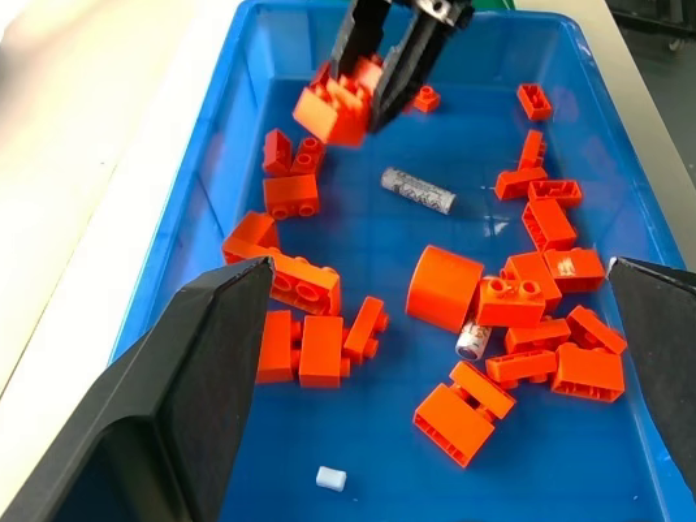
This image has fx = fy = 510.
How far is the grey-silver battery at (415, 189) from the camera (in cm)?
30.3
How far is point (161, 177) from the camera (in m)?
0.303
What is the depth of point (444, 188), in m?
0.305
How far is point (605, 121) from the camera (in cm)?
27.0
